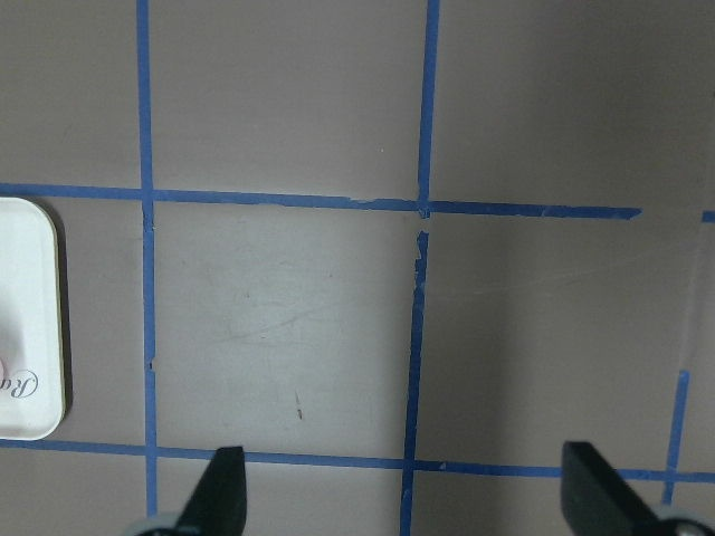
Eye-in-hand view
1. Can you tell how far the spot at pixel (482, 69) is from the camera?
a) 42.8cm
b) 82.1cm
a) 42.8cm
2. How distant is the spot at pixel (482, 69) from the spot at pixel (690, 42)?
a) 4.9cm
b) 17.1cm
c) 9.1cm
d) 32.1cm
b) 17.1cm
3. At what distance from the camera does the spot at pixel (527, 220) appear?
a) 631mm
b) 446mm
b) 446mm
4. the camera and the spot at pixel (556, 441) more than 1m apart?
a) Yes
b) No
b) No
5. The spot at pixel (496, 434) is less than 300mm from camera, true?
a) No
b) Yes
a) No
